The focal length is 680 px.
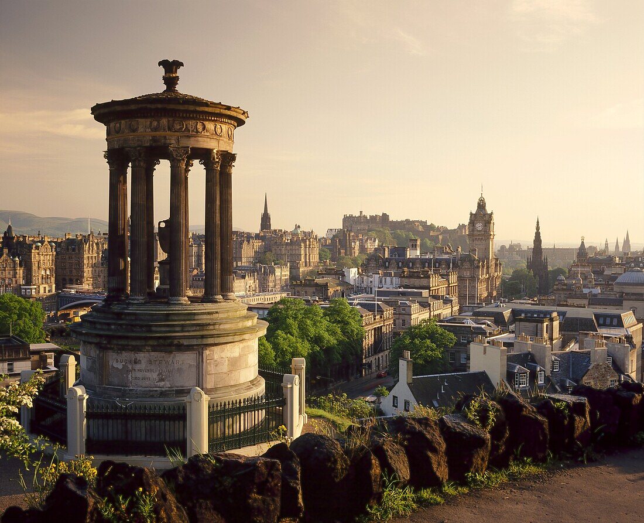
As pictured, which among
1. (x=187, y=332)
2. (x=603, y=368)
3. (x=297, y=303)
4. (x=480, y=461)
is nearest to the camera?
(x=480, y=461)

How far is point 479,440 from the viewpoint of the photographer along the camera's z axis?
10.8 metres

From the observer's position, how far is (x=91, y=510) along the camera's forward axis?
25.4ft

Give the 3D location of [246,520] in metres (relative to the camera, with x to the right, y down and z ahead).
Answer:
(-0.96, 3.30, 8.63)

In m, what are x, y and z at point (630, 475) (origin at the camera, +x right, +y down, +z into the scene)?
(5.16, 3.58, 11.31)

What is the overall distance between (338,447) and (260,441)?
742cm

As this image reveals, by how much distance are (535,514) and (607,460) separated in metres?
3.00

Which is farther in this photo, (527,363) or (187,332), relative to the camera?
(527,363)

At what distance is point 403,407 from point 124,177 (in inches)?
1268

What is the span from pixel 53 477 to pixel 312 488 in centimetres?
380

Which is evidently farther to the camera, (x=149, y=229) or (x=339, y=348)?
(x=339, y=348)

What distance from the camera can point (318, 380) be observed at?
7125 cm

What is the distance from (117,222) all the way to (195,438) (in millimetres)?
6606

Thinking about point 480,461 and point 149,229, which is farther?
point 149,229

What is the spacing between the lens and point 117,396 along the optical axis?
16.5 meters

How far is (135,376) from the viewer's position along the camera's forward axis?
54.2 feet

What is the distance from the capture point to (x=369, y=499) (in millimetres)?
9594

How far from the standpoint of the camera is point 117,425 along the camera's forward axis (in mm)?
15719

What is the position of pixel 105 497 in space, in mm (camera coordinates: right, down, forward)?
(-2593, 2820, 8086)

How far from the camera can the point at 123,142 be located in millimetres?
17734

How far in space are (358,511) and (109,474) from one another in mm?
3496

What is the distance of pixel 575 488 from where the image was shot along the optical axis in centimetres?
1071

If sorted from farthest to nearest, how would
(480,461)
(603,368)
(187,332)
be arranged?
(603,368), (187,332), (480,461)
